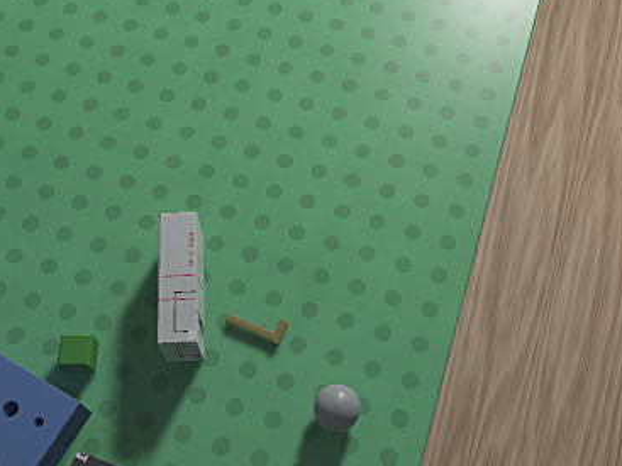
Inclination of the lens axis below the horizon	67°
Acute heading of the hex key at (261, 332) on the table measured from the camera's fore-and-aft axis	69°
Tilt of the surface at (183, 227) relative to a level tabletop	0°
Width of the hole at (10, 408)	0.9 centimeters
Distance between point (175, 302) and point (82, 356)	6.7 centimeters
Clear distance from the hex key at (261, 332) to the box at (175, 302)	1.4 centimeters
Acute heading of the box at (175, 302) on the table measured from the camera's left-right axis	87°
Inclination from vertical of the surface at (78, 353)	89°
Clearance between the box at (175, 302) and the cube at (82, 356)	4.3 centimeters
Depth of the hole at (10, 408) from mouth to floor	1.3 centimeters
